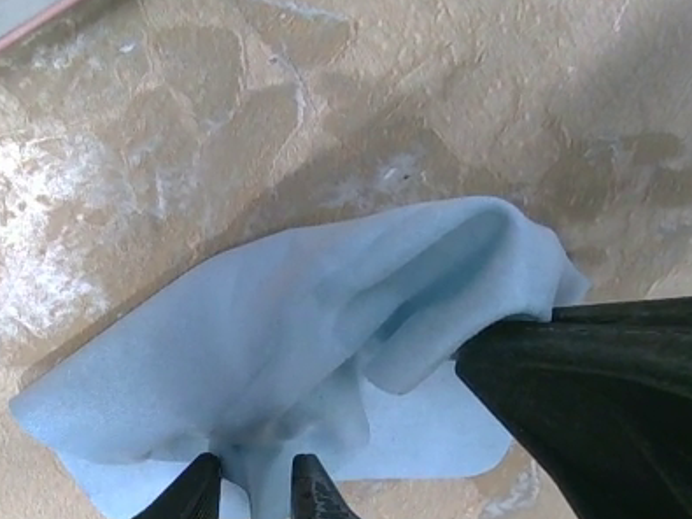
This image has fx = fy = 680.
(1) Tell me whether the light-blue cloth at (310, 339) sits left of the fingers.
Solution: Nope
(2) What's the distance to the light-blue cloth at (310, 339) from the camera position (meters)? Round it.
Solution: About 0.13 meters.
